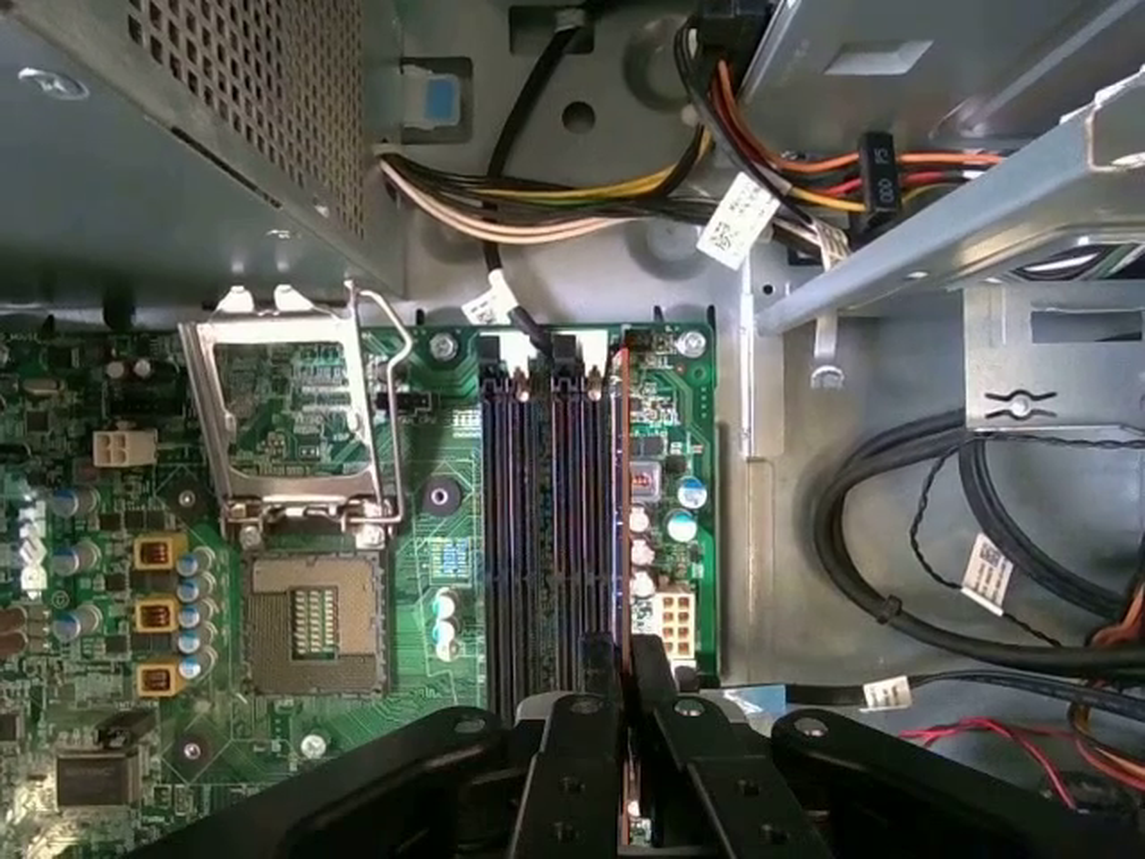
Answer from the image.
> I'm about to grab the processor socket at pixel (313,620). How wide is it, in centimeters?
about 4 centimetres
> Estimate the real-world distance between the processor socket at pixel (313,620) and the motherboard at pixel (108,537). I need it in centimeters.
about 7 centimetres
